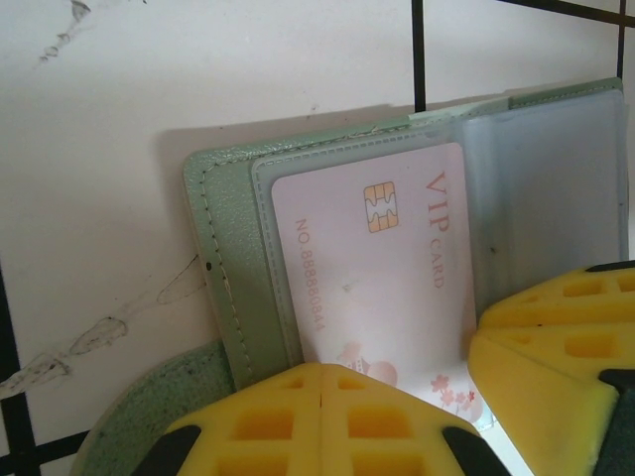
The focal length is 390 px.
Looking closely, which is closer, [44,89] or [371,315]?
[44,89]

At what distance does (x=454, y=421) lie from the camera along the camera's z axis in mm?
65

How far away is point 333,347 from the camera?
97mm

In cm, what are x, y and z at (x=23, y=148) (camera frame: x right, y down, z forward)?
(-5.2, -1.6, 6.9)

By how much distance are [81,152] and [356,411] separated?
7.0 centimetres

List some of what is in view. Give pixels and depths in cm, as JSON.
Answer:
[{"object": "open card holder", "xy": [229, 288], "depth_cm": 8.5}]

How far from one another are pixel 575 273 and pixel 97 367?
131mm

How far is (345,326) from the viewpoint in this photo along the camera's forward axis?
9.7cm

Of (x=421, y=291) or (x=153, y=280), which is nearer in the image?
(x=153, y=280)

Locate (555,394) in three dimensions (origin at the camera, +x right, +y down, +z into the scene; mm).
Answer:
(49, 32, 80)

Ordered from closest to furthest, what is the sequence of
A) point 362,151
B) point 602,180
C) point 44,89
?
1. point 44,89
2. point 362,151
3. point 602,180

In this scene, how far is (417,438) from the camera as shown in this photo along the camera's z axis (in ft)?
0.20

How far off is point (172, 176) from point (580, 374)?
0.299 feet

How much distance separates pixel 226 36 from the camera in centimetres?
8.2

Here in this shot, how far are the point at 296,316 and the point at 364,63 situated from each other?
0.212 feet

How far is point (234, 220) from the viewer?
8.4 centimetres

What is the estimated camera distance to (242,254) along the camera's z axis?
8.6 centimetres

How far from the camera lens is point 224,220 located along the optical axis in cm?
8.4
